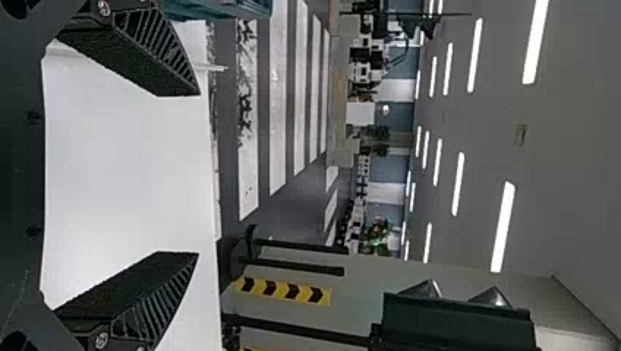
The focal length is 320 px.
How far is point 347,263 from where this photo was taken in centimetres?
303.4

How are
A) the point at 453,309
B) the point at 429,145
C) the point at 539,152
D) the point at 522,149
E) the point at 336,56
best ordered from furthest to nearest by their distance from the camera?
the point at 429,145 > the point at 336,56 > the point at 522,149 > the point at 539,152 > the point at 453,309

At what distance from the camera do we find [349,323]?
2.455m

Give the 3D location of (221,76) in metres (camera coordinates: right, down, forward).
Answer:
(-0.609, -0.670, 2.175)

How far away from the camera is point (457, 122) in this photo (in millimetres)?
6631

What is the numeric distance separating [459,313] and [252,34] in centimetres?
244.1

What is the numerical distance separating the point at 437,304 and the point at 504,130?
3367 mm

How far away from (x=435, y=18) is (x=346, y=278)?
16.930 feet

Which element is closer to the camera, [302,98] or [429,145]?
[302,98]

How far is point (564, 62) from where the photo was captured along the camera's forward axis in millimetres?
2896

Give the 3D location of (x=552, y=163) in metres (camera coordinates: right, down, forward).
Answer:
(2.265, -0.103, 2.942)

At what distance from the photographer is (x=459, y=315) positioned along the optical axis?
5.226 ft

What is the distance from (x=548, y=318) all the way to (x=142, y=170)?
2.836 m

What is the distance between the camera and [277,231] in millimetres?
3717

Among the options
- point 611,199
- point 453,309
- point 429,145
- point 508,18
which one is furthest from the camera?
point 429,145

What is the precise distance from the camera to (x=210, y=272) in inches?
26.50

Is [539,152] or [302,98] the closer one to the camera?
[539,152]

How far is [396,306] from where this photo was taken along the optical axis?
166.1cm

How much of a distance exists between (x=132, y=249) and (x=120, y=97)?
21.4 cm

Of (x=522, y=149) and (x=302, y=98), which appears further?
(x=302, y=98)

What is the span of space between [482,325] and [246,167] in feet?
6.459

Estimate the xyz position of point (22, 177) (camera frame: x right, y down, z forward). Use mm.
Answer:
(-110, 1, 120)

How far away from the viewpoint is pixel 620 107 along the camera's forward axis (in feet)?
7.201
